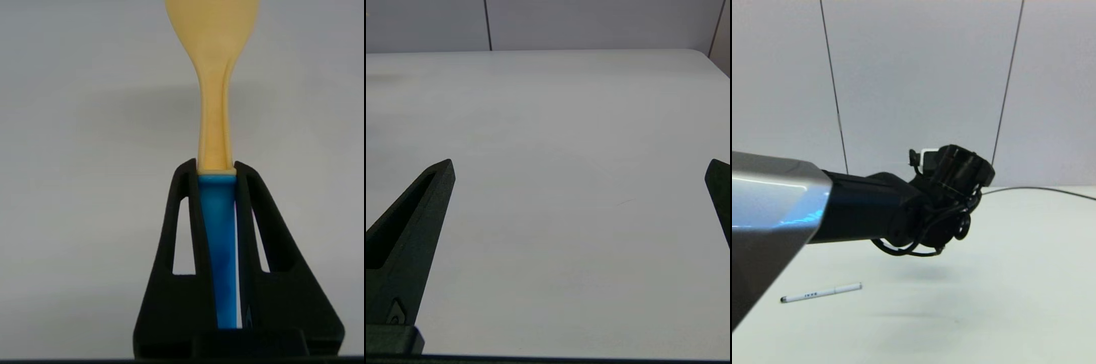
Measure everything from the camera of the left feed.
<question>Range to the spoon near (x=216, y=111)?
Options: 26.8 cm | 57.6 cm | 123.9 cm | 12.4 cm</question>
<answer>12.4 cm</answer>
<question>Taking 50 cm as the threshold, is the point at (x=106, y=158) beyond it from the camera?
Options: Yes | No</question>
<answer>No</answer>
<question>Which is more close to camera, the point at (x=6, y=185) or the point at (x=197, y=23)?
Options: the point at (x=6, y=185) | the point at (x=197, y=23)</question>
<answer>the point at (x=197, y=23)</answer>
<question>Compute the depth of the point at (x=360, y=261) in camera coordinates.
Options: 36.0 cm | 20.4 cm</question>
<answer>20.4 cm</answer>
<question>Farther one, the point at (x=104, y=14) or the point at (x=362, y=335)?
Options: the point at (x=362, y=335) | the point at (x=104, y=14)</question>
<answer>the point at (x=104, y=14)</answer>
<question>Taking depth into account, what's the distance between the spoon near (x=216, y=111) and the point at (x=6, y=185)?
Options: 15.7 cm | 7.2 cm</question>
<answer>15.7 cm</answer>
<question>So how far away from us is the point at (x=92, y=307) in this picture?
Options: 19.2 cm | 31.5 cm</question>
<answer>19.2 cm</answer>
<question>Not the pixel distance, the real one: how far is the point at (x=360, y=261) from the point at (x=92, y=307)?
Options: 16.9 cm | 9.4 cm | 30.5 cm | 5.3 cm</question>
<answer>16.9 cm</answer>
